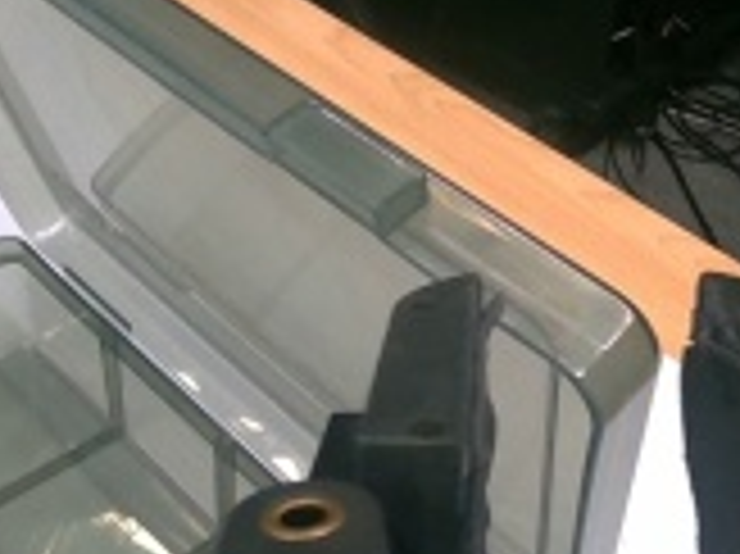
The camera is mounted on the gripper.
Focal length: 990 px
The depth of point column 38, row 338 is 313 mm.
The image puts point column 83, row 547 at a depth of 267 mm.
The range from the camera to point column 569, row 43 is 1516 mm.
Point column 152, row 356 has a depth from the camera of 270 mm.
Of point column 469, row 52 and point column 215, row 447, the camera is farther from point column 469, row 52.
